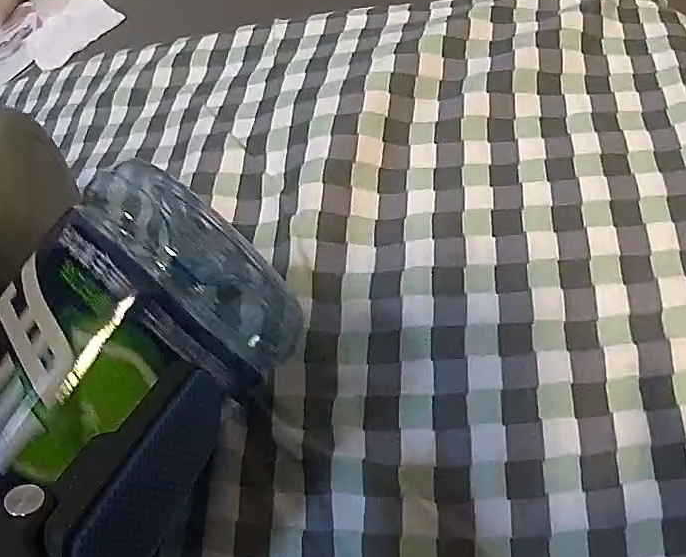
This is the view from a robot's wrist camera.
I want to know how far pixel (372, 195) is from the camera. No need to be exact.
Around 0.20 m.
I'd like the distance from the camera to pixel (567, 43). No need to be exact.
Close to 0.21 m.
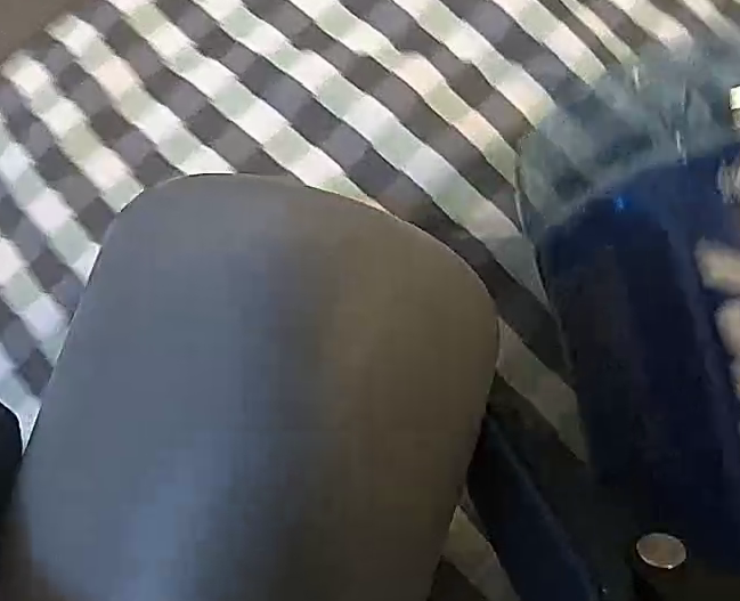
I want to know how far pixel (575, 143) is from the camera. No need to be exact.
Around 0.12 m.
I'd like the distance from the camera to pixel (577, 61). No need to be exact.
Close to 0.17 m.
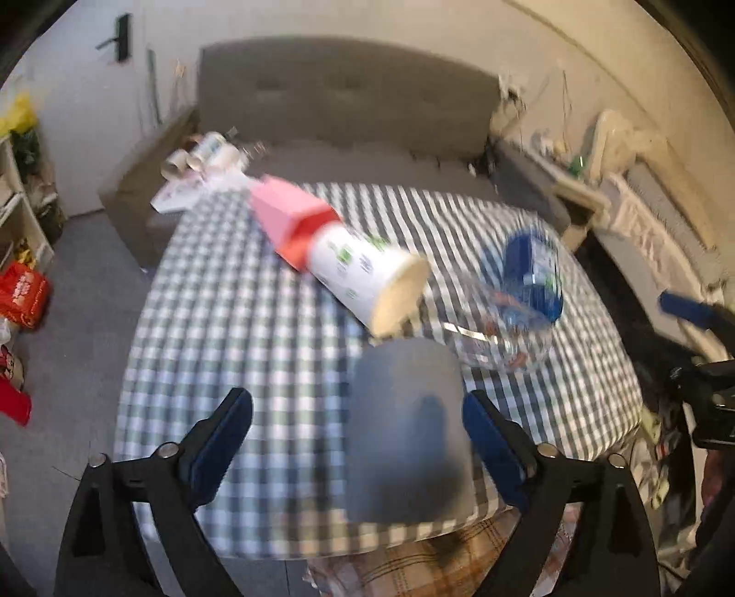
I want to know how far pixel (218, 134) is from the camera. No need to be exact.
Around 0.74 m.
I'd like the distance from the camera to pixel (194, 412). No need to be exact.
Close to 0.17 m.
